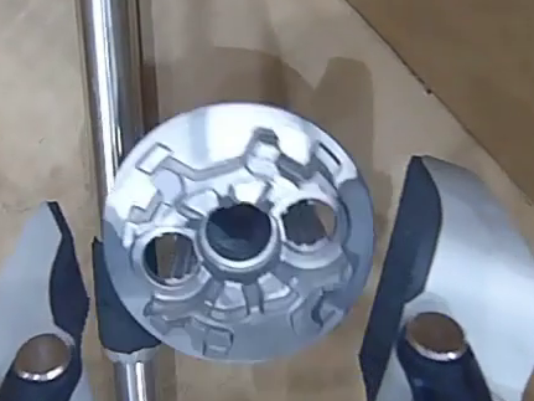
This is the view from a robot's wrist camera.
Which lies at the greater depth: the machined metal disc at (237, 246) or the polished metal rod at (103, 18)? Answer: The polished metal rod
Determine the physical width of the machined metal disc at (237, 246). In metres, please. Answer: Roughly 0.056 m
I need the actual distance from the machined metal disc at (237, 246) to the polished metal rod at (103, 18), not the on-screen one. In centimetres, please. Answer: Roughly 7.0 cm
